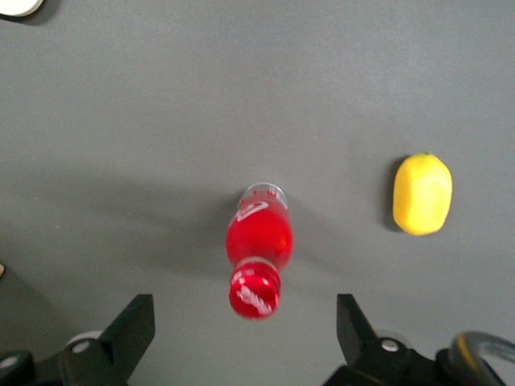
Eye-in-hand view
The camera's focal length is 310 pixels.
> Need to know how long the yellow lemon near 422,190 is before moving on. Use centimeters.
8.1 centimeters
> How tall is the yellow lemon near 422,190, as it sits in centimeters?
4.5 centimeters
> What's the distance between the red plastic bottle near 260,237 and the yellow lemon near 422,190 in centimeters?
17.6 centimeters
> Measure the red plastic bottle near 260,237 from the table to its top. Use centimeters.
18.5 centimeters
